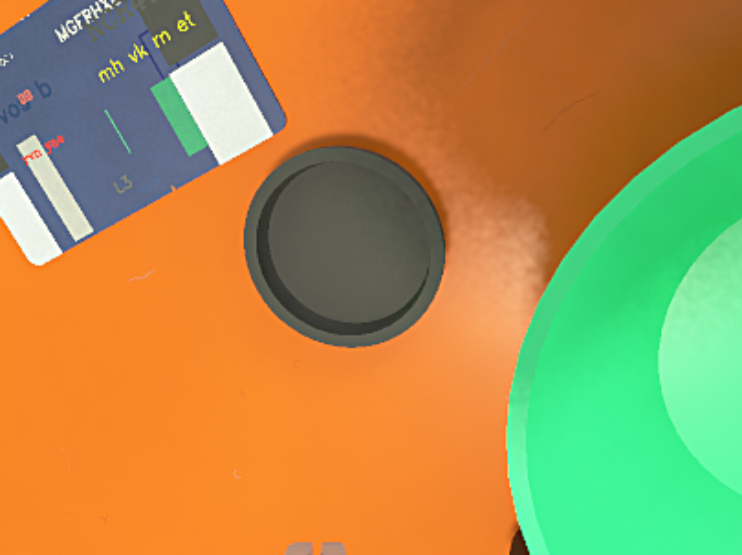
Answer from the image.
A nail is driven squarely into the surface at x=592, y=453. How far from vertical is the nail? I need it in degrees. Approximately 60°.
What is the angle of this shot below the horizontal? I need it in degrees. Approximately 67°.
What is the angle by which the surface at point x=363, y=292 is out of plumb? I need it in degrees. Approximately 90°.
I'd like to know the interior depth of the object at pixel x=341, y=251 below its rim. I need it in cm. Approximately 0.6cm.
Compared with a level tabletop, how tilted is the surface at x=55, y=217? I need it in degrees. Approximately 0°.
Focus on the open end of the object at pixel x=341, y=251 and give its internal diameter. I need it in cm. Approximately 4.4cm.
